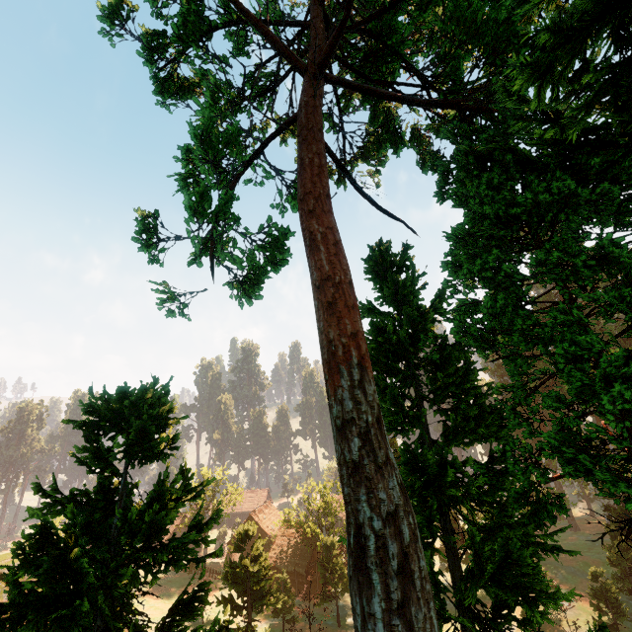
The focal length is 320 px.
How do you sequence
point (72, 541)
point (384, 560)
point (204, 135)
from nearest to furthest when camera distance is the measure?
1. point (384, 560)
2. point (72, 541)
3. point (204, 135)

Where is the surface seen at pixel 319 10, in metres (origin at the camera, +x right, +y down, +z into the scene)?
(0.18, -16.31, 16.86)

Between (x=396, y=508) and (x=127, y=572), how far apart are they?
30.6 feet

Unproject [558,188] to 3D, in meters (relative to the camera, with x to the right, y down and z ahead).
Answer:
(8.00, -4.22, 10.43)

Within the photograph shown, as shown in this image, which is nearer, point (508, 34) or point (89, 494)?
point (89, 494)

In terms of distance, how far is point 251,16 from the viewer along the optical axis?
13102 millimetres

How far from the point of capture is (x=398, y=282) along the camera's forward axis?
14.1 meters

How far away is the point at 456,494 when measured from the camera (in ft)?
30.2

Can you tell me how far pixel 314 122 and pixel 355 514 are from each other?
40.8ft

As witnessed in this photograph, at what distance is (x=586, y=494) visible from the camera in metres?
60.7

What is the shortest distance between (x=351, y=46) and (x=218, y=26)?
749 cm

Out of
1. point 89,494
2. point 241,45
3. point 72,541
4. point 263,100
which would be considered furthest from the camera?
point 263,100

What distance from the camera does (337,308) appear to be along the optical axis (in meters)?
7.68

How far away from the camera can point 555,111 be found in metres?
10.9

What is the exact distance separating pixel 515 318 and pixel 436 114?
15.8 metres

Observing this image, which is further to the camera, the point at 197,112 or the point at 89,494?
the point at 197,112

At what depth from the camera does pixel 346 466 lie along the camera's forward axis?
601 cm

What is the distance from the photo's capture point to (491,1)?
11.3 meters

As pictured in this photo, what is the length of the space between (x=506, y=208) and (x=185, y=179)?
1438 centimetres

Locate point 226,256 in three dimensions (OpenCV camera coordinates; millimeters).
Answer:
(-3533, -2362, 12492)

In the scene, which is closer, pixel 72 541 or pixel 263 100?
pixel 72 541

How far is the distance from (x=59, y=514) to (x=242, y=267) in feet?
35.3

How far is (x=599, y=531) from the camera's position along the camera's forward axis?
170 feet
